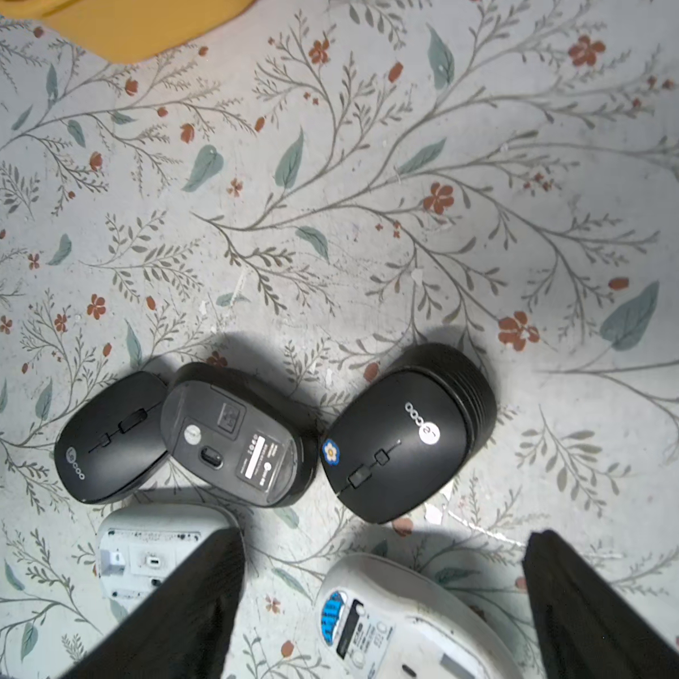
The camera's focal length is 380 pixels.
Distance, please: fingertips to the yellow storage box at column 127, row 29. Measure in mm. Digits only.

282

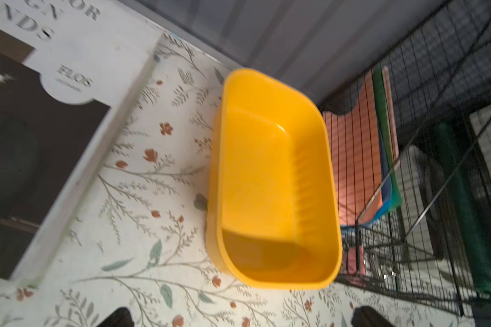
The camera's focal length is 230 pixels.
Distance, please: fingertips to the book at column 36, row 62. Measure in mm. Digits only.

252

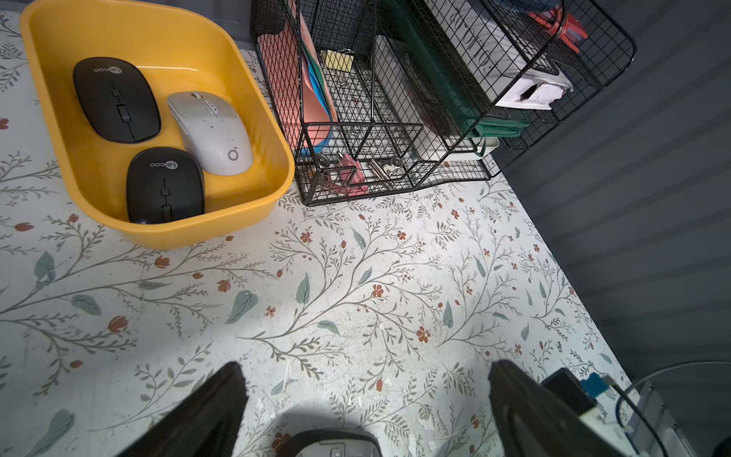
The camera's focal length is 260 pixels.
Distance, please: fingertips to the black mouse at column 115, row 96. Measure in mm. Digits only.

329

